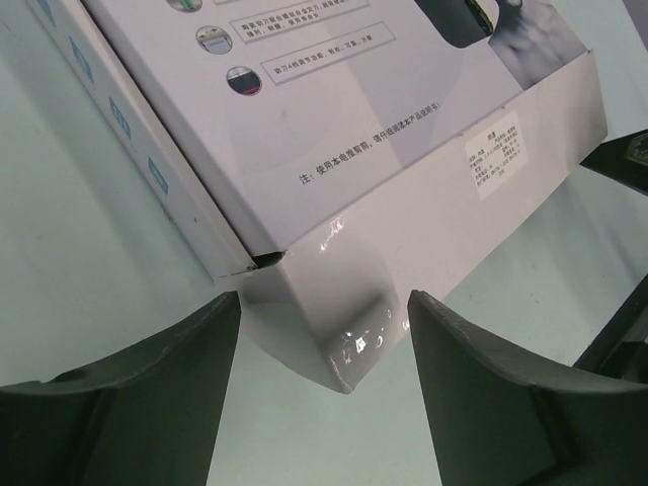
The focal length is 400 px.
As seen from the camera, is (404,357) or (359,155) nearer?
(359,155)

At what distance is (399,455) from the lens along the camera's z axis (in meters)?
0.23

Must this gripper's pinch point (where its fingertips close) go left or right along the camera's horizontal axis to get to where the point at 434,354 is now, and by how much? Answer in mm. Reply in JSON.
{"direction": "right", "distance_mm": 33}

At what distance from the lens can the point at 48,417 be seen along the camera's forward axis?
49 millimetres

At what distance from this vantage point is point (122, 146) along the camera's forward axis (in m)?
0.20

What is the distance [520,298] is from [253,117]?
0.26 metres

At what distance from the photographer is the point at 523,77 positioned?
19.7 cm

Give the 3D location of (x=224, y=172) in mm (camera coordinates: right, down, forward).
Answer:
(-33, -26, 128)

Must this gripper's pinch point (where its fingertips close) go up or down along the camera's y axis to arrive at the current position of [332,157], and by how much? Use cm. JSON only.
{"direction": "up", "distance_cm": 5.2}

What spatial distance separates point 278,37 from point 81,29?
0.225ft

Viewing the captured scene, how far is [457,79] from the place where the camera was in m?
0.18

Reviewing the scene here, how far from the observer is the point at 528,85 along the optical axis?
19.5cm

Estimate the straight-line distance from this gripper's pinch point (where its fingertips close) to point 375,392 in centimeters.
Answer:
11.1

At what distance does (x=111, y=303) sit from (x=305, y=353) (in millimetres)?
102

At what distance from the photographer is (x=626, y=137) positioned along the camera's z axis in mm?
279

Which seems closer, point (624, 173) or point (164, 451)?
point (164, 451)

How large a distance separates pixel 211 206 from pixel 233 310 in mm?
37

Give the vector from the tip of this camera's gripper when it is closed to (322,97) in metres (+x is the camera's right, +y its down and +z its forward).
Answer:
(0.001, -0.078, 0.001)

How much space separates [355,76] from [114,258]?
0.14 meters

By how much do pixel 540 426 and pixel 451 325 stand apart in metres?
0.05

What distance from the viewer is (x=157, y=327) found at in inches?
7.50

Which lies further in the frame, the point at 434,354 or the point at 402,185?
the point at 402,185

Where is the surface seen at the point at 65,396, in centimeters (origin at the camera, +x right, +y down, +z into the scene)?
(-3.5, 1.9, 5.2)

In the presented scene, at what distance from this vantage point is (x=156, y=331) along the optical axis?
190mm

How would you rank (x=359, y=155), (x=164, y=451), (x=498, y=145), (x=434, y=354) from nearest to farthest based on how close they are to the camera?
(x=164, y=451)
(x=434, y=354)
(x=359, y=155)
(x=498, y=145)

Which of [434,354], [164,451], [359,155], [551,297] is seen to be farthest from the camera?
[551,297]

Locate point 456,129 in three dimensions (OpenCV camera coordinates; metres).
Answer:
(0.056, -0.054, 0.169)
